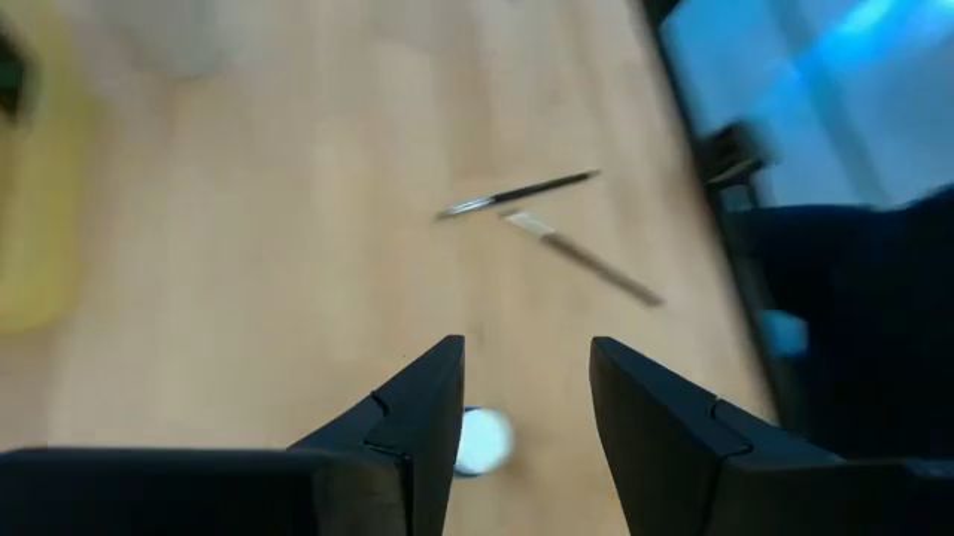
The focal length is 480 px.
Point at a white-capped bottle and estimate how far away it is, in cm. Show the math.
Position in the image: (480, 441)
Edges: (480, 475), (492, 410)
Apparent size = √((492 − 480)² + (475 − 410)²) = 66 px
Physical size ≈ 2.8 cm
Depth = focal length × physical size ÷ apparent size = 480 × 2.8 ÷ 66 = 20.4 cm
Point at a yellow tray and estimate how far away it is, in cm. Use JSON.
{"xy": [33, 209], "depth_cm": 28.3}
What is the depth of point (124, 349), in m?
0.272
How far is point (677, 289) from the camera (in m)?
0.400
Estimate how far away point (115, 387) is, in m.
0.264
